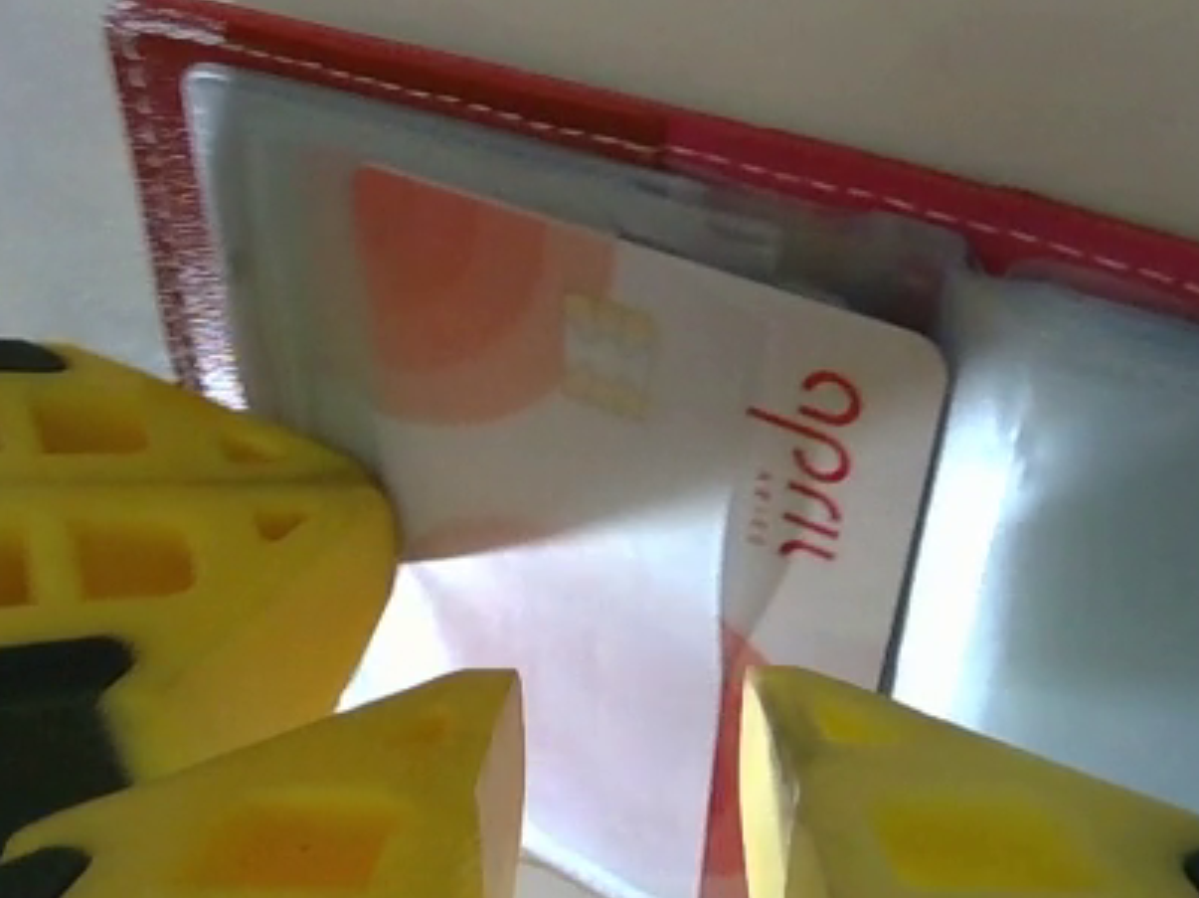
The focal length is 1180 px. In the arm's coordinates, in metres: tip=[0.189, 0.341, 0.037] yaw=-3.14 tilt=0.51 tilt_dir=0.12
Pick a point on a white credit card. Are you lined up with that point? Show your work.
White credit card: at (654, 457)
Going straight down, the gripper lands at: (720, 601)
Offset right in the picture ≈ -0.007 m
Offset up in the picture ≈ 0.014 m
Picture right, in the arm's axes = (cos(yaw), sin(yaw)) = (cos(-3.14), sin(-3.14)) = (-1.000, -0.002)
Picture up, in the arm's axes = (-sin(yaw), cos(yaw)) = (0.002, -1.000)
Move = offset right × picture right + offset up × picture up = -0.007 × (-1.000, -0.002) + 0.014 × (0.002, -1.000) = (0.007, -0.014) m
Target = tip + move = (0.189, 0.341) + (0.007, -0.014) = (0.196, 0.327) m
Length of the move = √(0.007² + (-0.014)²) = 0.016 m
Lined up (within 0.02 m)? 0.016 < 0.02, so yes
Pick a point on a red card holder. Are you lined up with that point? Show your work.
Red card holder: at (565, 123)
Going straight down, the gripper lands at: (720, 601)
Offset right in the picture ≈ -0.018 m
Offset up in the picture ≈ 0.041 m
Picture right, in the arm's axes = (cos(yaw), sin(yaw)) = (cos(-3.14), sin(-3.14)) = (-1.000, -0.002)
Picture up, in the arm's axes = (-sin(yaw), cos(yaw)) = (0.002, -1.000)
Move = offset right × picture right + offset up × picture up = -0.018 × (-1.000, -0.002) + 0.041 × (0.002, -1.000) = (0.018, -0.041) m
Target = tip + move = (0.189, 0.341) + (0.018, -0.041) = (0.207, 0.300) m
Length of the move = √(0.018² + (-0.041)²) = 0.045 m
Lined up (within 0.02 m)? 0.045 ≥ 0.02, so no
